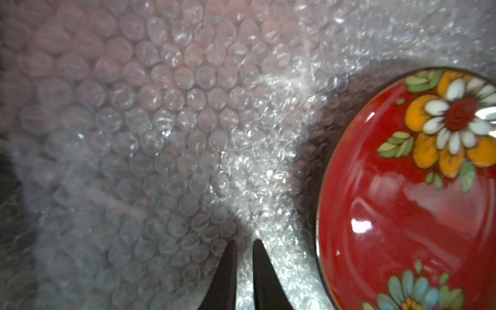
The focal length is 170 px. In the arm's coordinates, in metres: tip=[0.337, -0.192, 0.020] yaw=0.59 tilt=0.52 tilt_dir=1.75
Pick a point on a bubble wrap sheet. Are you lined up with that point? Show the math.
Bubble wrap sheet: at (178, 110)
Spot straight below the gripper: (241, 242)
Error right in the image ≈ -0.034 m
Error up in the image ≈ 0.071 m
Image right, in the arm's axes = (cos(yaw), sin(yaw)) = (cos(0.59), sin(0.59)) = (0.831, 0.556)
Image up, in the arm's axes = (-sin(yaw), cos(yaw)) = (-0.556, 0.831)
Move = error right × image right + error up × image up = -0.034 × (0.831, 0.556) + 0.071 × (-0.556, 0.831) = (-0.068, 0.040) m
Target = tip + move = (0.337, -0.192) + (-0.068, 0.040) = (0.269, -0.152) m
Distance to move = √((-0.068)² + 0.040²) = 0.079 m
Lined up (within 0.02 m)? 0.079 ≥ 0.02, so no
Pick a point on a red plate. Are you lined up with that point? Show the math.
Red plate: at (407, 234)
Spot straight below the gripper: (241, 242)
Error right in the image ≈ 0.115 m
Error up in the image ≈ -0.004 m
Image right, in the arm's axes = (cos(yaw), sin(yaw)) = (cos(0.59), sin(0.59)) = (0.831, 0.556)
Image up, in the arm's axes = (-sin(yaw), cos(yaw)) = (-0.556, 0.831)
Move = error right × image right + error up × image up = 0.115 × (0.831, 0.556) + (-0.004) × (-0.556, 0.831) = (0.098, 0.061) m
Target = tip + move = (0.337, -0.192) + (0.098, 0.061) = (0.435, -0.131) m
Distance to move = √(0.098² + 0.061²) = 0.115 m
Lined up (within 0.02 m)? 0.115 ≥ 0.02, so no
